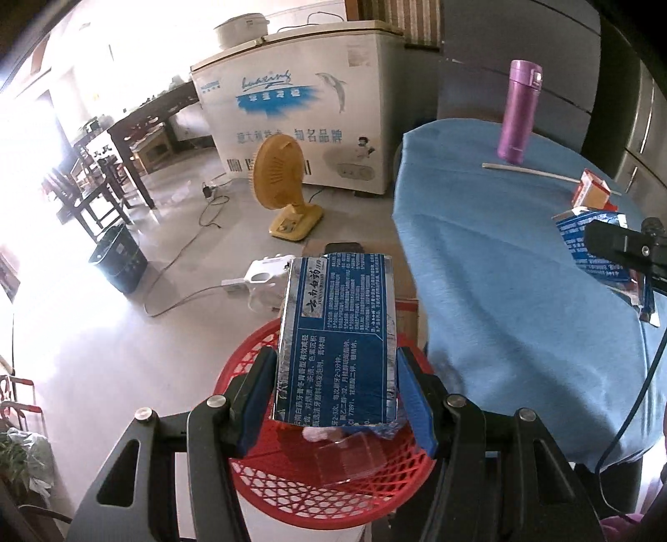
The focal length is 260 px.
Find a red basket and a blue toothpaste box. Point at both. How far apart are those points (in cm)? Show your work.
Red basket: at (292, 492), depth: about 21.7 cm
Blue toothpaste box: at (336, 338), depth: about 11.5 cm
Difference across the image: about 21.5 cm
Depth difference = 21.7 - 11.5 = 10.2 cm
Total distance = sqrt(difference across the image^2 + depth difference^2) = sqrt(21.5^2 + 10.2^2) = 23.8 cm
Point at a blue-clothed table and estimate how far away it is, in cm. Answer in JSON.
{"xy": [500, 271], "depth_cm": 23.8}
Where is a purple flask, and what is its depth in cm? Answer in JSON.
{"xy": [519, 113], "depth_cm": 29.3}
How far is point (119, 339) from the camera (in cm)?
96.0
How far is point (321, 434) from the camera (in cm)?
25.3
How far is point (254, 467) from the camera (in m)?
0.222
